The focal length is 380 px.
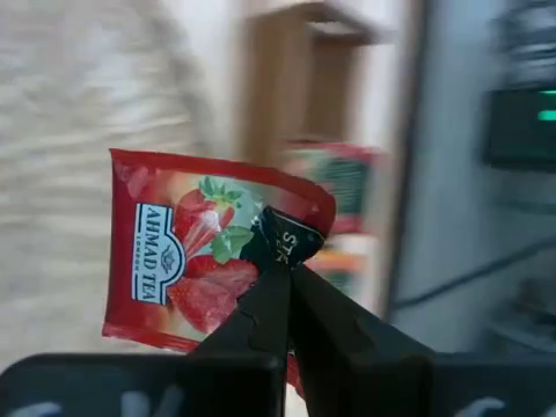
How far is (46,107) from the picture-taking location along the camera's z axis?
190mm

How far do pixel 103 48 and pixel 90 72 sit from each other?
16mm

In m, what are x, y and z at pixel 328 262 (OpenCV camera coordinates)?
(0.036, 0.039, 0.278)

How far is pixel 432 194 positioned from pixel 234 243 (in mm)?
2291

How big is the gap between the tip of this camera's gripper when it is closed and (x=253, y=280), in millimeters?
10

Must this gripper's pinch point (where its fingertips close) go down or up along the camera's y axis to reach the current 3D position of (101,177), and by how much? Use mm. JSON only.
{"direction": "up", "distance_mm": 37}

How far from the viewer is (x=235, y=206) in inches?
4.30

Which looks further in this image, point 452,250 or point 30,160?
point 452,250

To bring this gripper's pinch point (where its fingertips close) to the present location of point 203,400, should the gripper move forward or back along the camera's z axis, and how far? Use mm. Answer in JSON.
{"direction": "back", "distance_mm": 73}

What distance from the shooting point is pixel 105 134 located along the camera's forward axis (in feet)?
0.698

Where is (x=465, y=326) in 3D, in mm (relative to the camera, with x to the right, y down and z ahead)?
(1372, 867, 2863)

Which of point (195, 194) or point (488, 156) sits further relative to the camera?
point (488, 156)

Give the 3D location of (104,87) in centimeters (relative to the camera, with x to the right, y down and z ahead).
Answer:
(-9.9, -6.9, 20.8)

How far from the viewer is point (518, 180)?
2.901m

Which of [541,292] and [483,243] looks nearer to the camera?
[483,243]

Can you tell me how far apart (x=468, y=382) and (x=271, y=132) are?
0.233 metres

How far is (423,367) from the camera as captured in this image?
0.038 meters

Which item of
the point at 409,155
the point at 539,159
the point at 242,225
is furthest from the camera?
the point at 539,159

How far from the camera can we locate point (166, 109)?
0.235 meters

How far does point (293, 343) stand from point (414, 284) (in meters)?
2.331

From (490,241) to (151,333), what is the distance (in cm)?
322.7

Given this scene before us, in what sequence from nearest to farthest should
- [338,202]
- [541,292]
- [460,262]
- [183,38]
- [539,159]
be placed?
[183,38] < [338,202] < [539,159] < [460,262] < [541,292]

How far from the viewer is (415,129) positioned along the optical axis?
1.369 ft

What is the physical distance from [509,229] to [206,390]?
3.562 m

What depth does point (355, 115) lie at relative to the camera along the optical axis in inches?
11.51

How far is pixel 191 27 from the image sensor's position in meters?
0.241

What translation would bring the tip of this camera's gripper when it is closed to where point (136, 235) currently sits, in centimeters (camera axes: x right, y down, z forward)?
(-4.6, -1.1, 0.2)
